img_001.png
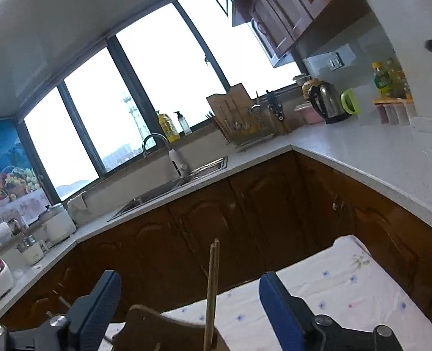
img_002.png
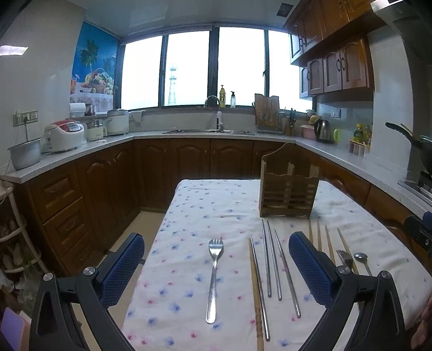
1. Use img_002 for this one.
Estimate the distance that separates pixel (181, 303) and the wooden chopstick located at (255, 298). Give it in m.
0.11 m
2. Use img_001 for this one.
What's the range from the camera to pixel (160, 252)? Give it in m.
1.28 m
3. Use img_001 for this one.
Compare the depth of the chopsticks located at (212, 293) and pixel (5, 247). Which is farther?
pixel (5, 247)
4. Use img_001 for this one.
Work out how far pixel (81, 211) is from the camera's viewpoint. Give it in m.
1.84 m
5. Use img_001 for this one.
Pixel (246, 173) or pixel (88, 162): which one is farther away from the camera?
pixel (88, 162)
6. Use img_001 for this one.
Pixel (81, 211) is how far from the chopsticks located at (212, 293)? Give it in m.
2.07 m
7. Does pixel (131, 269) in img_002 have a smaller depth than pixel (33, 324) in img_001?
yes
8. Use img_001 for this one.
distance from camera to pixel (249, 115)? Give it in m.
1.49 m
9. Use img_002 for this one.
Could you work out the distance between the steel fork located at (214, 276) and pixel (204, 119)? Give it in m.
1.83 m
